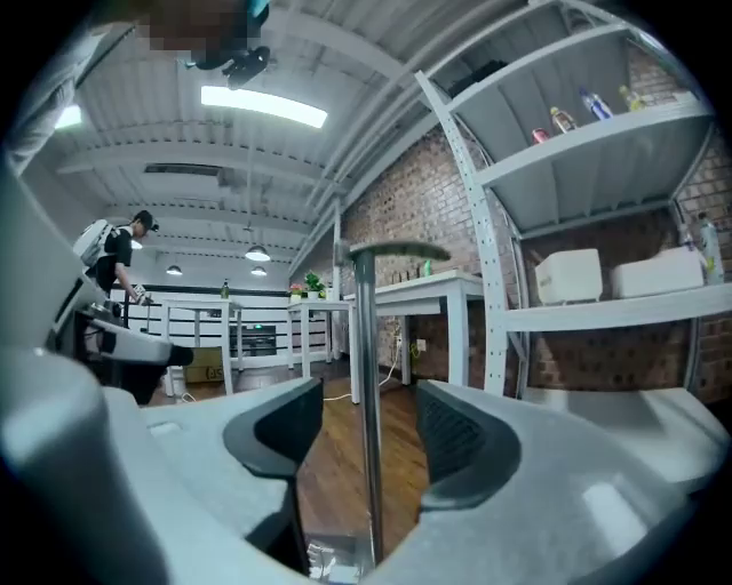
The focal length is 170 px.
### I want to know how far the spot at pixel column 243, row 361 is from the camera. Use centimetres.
174.5

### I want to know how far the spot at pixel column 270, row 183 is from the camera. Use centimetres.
246.3

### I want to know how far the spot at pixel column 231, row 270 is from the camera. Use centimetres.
473.2

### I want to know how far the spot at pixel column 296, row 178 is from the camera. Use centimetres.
219.1

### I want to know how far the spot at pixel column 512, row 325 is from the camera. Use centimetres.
35.0

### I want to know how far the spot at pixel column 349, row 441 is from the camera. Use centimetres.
69.3

